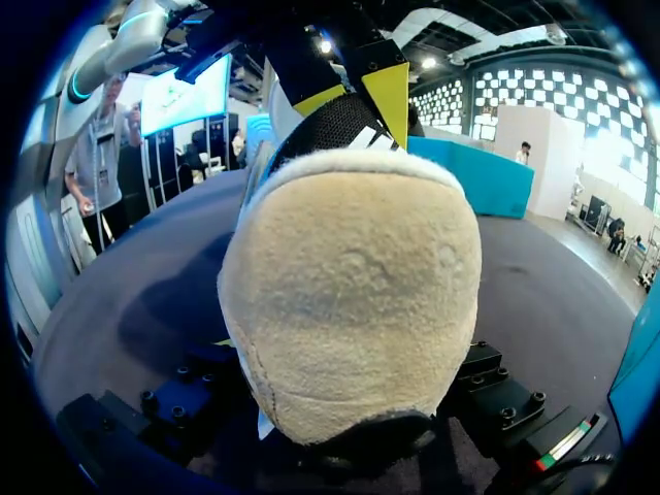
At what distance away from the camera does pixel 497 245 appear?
0.901ft

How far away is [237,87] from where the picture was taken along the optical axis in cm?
383.9

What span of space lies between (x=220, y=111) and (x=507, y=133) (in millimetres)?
5957

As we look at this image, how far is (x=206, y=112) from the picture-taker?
1319 millimetres

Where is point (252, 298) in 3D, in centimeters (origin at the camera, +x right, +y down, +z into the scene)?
(-2.1, 1.0, 4.5)

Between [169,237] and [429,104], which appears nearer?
[169,237]

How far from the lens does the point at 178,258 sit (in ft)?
0.686

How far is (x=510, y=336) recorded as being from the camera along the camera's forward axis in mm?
131

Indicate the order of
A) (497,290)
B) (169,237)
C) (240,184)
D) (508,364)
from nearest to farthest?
(508,364)
(497,290)
(169,237)
(240,184)

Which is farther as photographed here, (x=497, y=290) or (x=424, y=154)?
(x=424, y=154)

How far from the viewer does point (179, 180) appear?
2352 mm

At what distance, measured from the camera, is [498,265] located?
22.6cm

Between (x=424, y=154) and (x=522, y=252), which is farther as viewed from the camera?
(x=424, y=154)

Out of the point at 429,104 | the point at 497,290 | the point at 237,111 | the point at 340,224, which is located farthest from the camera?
the point at 429,104

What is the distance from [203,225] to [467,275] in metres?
0.359

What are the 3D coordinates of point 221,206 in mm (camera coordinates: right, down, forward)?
(-243, -92, 371)

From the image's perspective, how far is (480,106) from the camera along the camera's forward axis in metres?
4.152

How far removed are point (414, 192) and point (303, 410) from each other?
0.060 metres

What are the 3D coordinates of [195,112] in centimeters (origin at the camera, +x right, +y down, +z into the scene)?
(-133.0, -125.4, 128.5)

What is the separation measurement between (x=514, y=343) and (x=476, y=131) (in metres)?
6.728

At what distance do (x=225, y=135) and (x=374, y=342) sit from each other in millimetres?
4946

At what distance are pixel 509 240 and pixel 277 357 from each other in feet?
1.303

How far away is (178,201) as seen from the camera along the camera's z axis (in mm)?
425
